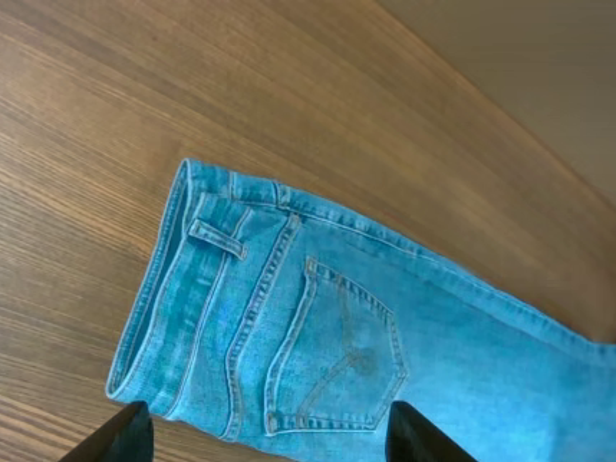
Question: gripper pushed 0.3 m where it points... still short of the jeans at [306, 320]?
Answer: no

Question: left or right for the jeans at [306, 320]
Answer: right

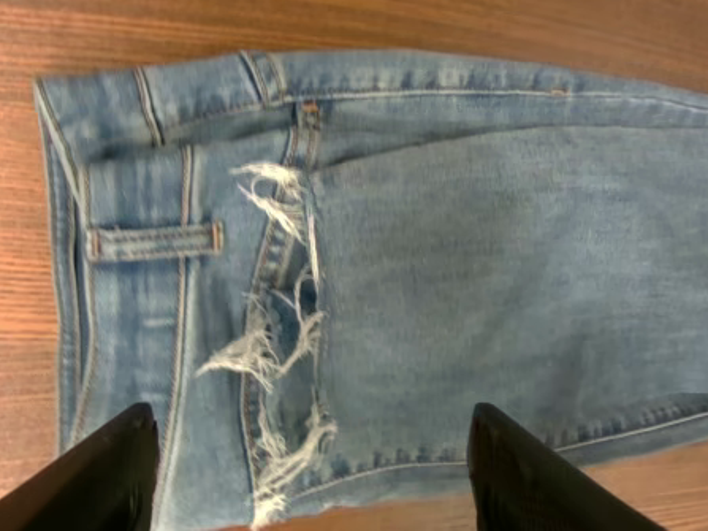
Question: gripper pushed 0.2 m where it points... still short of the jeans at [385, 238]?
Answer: no

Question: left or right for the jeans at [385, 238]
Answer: right

